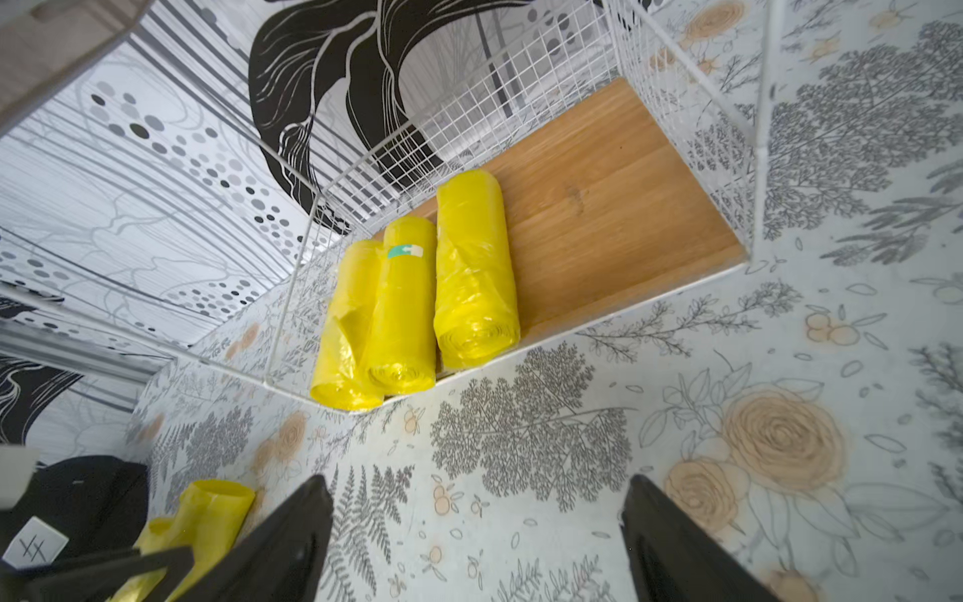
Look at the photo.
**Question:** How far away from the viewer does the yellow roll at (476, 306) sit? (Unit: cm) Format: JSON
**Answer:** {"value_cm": 19.6}

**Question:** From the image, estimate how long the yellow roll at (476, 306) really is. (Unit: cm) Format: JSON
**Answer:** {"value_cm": 13.3}

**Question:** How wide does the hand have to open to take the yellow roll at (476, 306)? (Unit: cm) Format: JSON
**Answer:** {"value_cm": 4.9}

